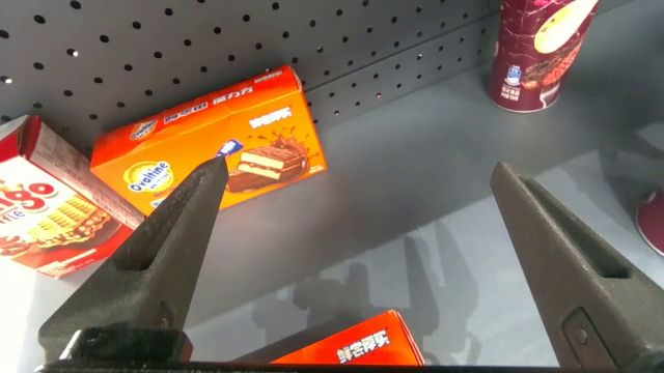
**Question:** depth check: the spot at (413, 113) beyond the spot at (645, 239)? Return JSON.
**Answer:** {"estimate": true}

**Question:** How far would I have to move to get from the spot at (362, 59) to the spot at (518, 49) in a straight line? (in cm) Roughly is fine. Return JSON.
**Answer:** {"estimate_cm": 14}

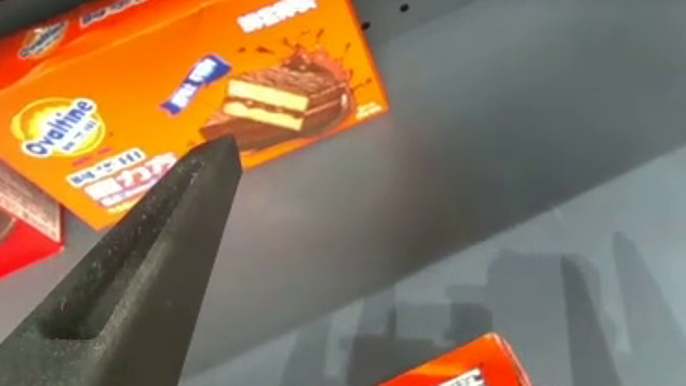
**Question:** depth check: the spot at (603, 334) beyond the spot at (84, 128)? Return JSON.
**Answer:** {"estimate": false}

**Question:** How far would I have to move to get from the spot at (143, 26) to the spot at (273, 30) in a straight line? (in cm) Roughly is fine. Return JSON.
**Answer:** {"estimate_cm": 6}

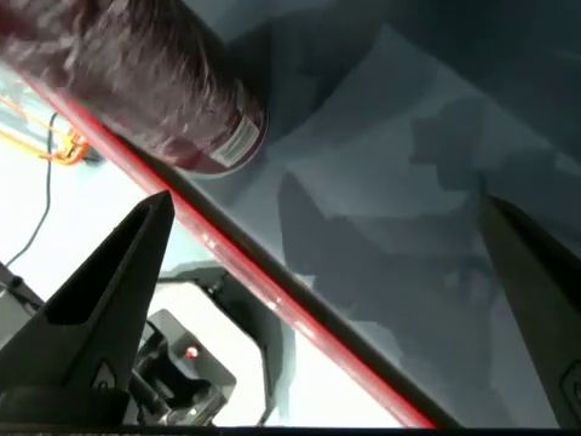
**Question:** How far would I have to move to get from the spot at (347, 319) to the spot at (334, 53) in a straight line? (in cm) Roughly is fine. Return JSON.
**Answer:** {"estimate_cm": 15}

